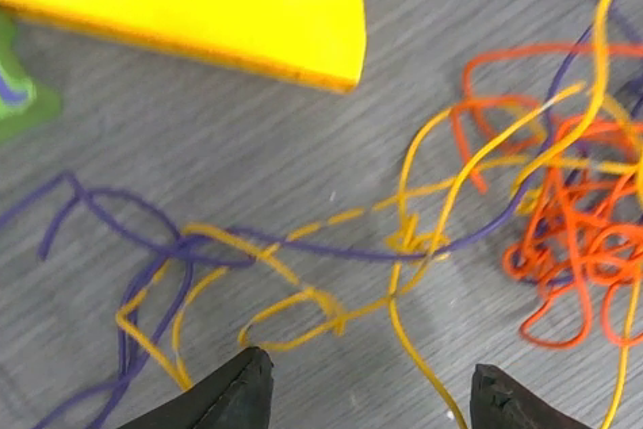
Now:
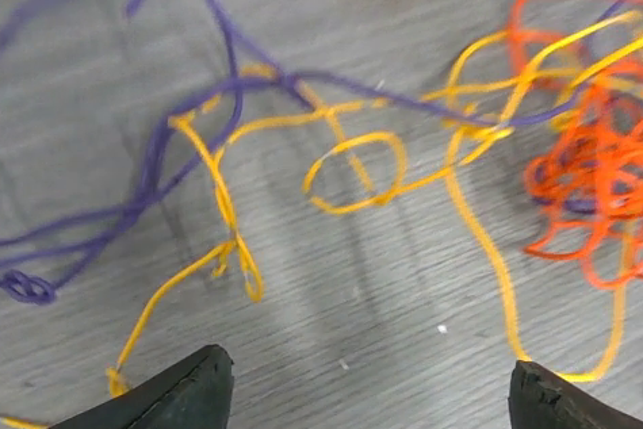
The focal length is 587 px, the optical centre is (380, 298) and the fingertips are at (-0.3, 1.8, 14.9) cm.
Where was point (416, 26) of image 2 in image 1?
[358, 125]
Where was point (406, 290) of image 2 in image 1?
[404, 387]
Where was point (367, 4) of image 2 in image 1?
[303, 117]
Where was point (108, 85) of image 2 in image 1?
[74, 274]
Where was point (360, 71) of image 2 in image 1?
[309, 188]
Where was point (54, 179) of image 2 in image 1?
[50, 368]
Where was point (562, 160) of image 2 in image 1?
[536, 245]
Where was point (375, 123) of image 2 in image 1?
[320, 245]
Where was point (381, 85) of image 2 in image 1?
[333, 198]
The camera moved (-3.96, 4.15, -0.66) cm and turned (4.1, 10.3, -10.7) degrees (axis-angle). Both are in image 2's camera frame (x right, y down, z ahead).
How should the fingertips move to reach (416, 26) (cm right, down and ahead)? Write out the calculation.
Match in image 1: (358, 125)
Lens distortion: small
Corrected for the turn = (358, 125) rotated by (-4.1, -10.3, 10.7) degrees = (281, 156)
Disparity in x = 281 − 416 = -135 px
Pixels from centre = 281 − 380 = -99 px
Depth = (focal length × move right − pixels from centre × move ahead) ÷ disparity = (587 × (-3.96) − (-99) × (-0.66)) ÷ (-135) = (-2324.52 − 65.34) ÷ (-135) = -2389.86 ÷ (-135) = 17.7 cm
Right of the camera = (x − centre x) × depth ÷ focal length = (416 − 380) × 17.7 ÷ 587 = 1.1 cm
Down from the camera = (y − centre y) × depth ÷ focal length = (26 − 298) × 17.7 ÷ 587 = -8.2 cm
Offset = (right, down, depth) − fingertips = (1.1, -8.2, 17.7) − (-0.3, 1.8, 14.9) = (1.4, -10.0, 2.8) cm
Between the fingers? no
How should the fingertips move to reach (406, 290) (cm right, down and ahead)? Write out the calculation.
Match in image 1: (404, 387)
Lens distortion: small
Corrected for the turn = (404, 387) rotated by (-4.1, -10.3, 10.7) degrees = (277, 425)
Disparity in y = 425 − 290 = 135 px
Pixels from centre = 425 − 298 = 127 px
Depth = (focal length × move down − pixels from centre × move ahead) ÷ disparity = (587 × 4.15 − 127 × (-0.66)) ÷ 135 = (2436.05 − (-83.82)) ÷ 135 = 2519.87 ÷ 135 = 18.7 cm
Right of the camera = (x − centre x) × depth ÷ focal length = (406 − 380) × 18.7 ÷ 587 = 0.8 cm
Down from the camera = (y − centre y) × depth ÷ focal length = (290 − 298) × 18.7 ÷ 587 = -0.3 cm
Offset = (right, down, depth) − fingertips = (0.8, -0.3, 18.7) − (-0.3, 1.8, 14.9) = (1.1, -2.1, 3.8) cm
Between the fingers? no
